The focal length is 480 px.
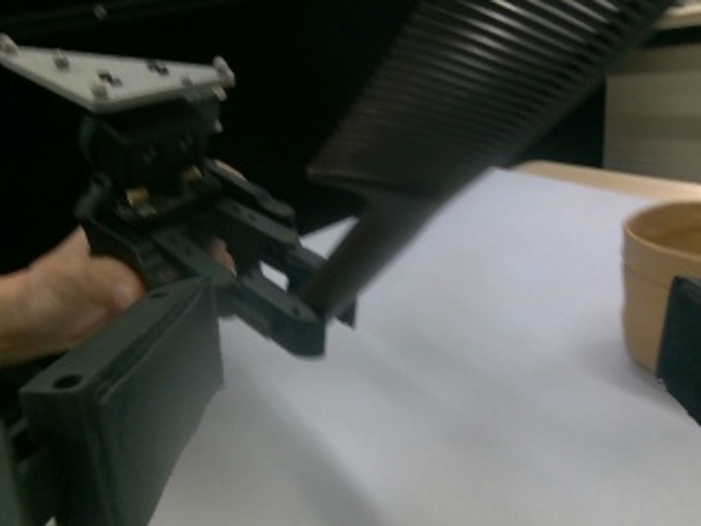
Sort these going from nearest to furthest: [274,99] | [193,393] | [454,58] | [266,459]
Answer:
1. [193,393]
2. [454,58]
3. [266,459]
4. [274,99]

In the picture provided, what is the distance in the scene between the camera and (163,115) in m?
0.209

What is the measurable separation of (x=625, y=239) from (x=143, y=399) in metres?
0.238

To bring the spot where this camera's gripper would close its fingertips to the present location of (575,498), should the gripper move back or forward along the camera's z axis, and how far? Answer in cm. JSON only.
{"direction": "forward", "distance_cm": 8.3}

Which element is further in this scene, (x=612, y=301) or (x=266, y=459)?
(x=612, y=301)

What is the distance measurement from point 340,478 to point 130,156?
17.7cm

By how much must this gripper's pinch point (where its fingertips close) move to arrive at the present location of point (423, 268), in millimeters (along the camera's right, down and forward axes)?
(47, -1, 310)

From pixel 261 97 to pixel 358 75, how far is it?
9.15 inches

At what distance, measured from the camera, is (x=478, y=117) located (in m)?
0.110

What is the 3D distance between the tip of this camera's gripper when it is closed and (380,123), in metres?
0.045

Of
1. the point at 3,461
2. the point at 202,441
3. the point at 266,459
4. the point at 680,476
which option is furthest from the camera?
the point at 202,441

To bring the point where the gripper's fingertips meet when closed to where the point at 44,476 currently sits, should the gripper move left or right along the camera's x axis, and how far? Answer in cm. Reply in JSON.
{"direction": "left", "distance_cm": 5.5}

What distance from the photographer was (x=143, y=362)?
0.069m

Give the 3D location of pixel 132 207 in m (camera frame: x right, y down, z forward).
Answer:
(-0.094, -0.024, 0.217)

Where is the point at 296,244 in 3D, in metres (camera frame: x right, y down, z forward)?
(-0.025, -0.009, 0.230)

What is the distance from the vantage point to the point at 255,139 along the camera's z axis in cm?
114.0

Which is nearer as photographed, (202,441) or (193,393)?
(193,393)

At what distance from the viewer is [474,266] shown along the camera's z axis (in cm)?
39.9

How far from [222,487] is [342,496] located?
0.069m

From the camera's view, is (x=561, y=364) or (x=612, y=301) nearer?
(x=561, y=364)

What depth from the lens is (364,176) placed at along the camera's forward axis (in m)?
0.129

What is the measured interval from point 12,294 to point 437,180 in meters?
0.250

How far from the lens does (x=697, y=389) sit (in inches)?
2.90

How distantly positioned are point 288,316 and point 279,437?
12.6 centimetres

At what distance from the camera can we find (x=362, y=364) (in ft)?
1.046

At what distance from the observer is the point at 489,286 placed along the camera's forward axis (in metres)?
0.364

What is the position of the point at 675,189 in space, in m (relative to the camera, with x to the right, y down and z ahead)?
(0.345, -0.078, 0.472)
